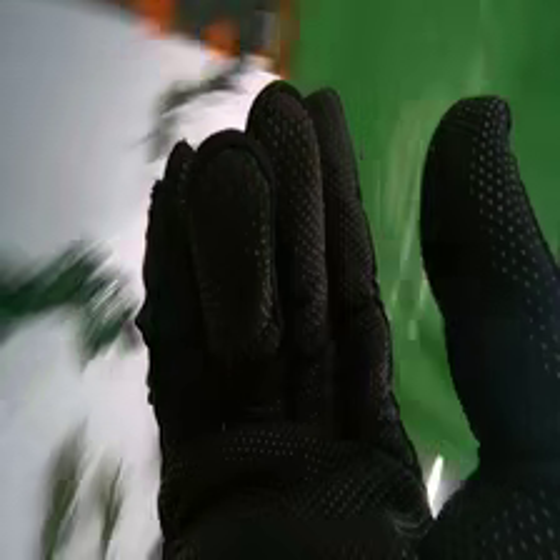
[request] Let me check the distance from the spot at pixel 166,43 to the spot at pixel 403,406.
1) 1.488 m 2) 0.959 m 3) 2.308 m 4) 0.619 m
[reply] 1
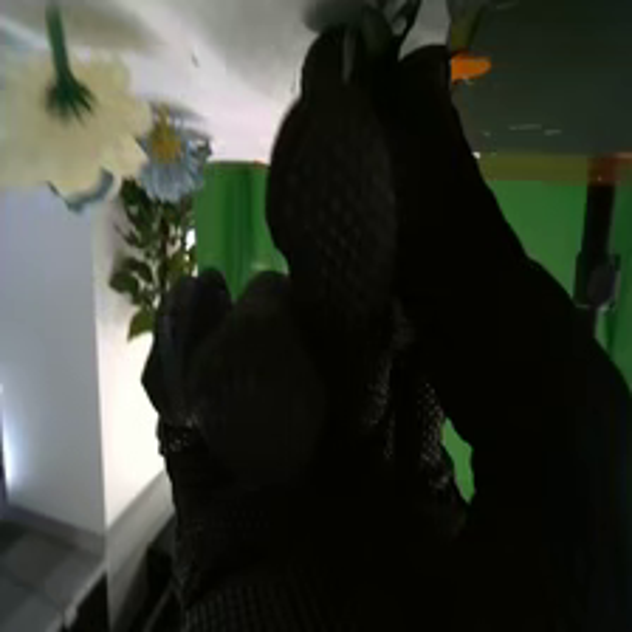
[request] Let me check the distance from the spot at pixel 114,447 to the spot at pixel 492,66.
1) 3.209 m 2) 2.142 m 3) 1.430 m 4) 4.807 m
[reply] 1
